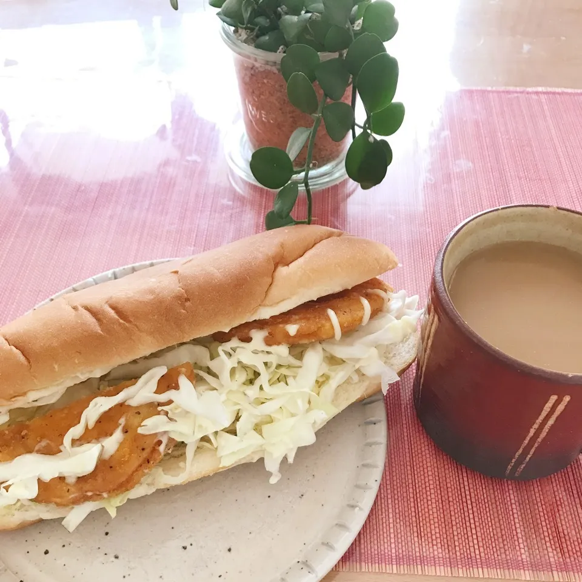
How wide does the glass jar located at x=277, y=116 measure in millimetres? No need to be exact. Number only. 78
I need the length of the breaded chicken piece located at x=314, y=317. (Unit: millimetres) No need to be exact. Number only. 81
How far does the white mayonnaise drizzle located at x=114, y=401 lie from the point of view of this shot in millimetres? No need to be exact. Number only. 371
How far is the glass jar located at x=277, y=116 from me, looking through this camera in millimetres? No need to be exact. Number only. 472
